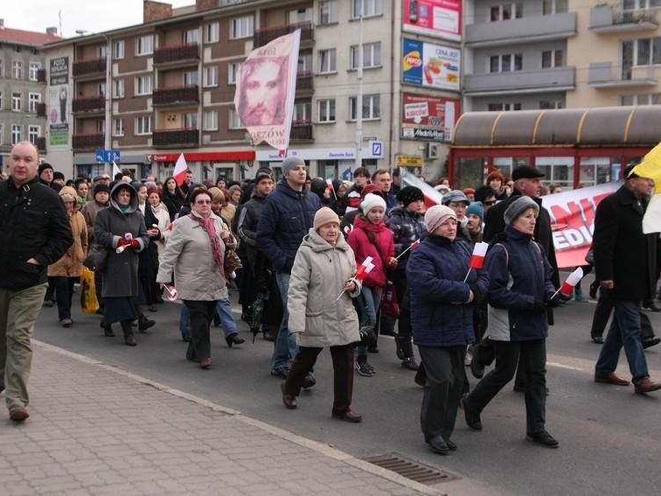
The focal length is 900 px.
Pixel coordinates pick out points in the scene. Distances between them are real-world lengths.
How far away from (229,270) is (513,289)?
4.04 m

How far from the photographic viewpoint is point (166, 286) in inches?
372

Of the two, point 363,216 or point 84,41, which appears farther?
point 84,41

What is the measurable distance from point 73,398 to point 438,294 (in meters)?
3.00

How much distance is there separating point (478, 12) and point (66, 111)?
36.0 meters

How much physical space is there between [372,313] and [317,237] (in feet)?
6.79

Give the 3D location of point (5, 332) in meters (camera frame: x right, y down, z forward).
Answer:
(-2.41, 0.63, 6.66)

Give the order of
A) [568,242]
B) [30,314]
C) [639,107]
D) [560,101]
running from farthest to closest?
[560,101]
[639,107]
[568,242]
[30,314]

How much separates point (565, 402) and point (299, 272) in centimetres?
264

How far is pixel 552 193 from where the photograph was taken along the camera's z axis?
16843 mm

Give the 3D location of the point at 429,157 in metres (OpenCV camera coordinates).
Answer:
(5.29, -4.85, 48.24)

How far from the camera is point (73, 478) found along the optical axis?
499 centimetres

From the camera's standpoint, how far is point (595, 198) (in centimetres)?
1496

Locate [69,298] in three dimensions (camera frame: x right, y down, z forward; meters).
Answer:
(-3.57, 0.69, 12.32)

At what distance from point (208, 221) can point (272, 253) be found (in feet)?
5.22

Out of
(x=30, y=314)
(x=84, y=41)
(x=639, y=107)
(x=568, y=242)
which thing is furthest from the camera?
(x=84, y=41)

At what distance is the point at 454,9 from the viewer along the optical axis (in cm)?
5007

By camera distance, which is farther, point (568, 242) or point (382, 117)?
point (382, 117)

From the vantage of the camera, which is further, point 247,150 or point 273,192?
point 247,150

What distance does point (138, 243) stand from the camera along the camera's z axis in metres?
10.6

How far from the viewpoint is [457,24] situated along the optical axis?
50.3 m

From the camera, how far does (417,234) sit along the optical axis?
9593mm

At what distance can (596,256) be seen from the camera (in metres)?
8.15
